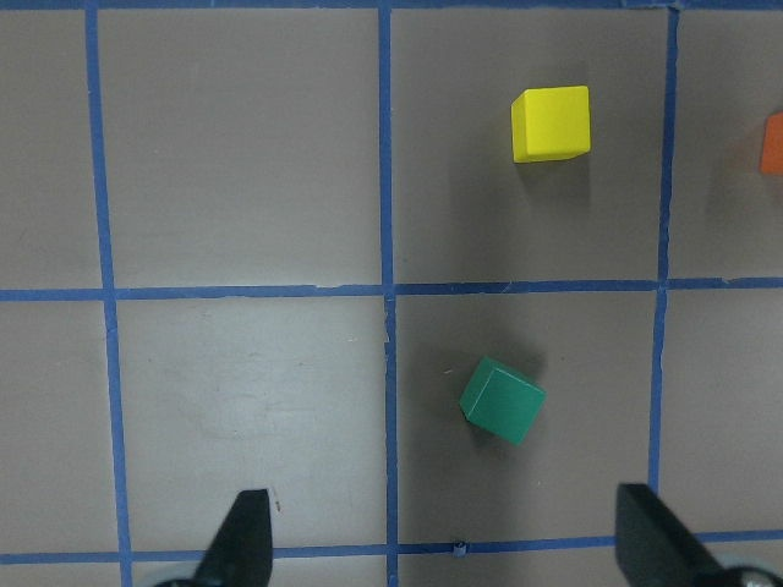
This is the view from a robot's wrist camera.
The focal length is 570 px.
**Question:** What left-right shift would put the TCP in line with the green cube at (502,400)?
**Answer:** right: 7.2 cm

**Question:** Along the approach vector, what's the offset from the TCP to the green cube at (502,400)?
**Answer:** ~29.1 cm

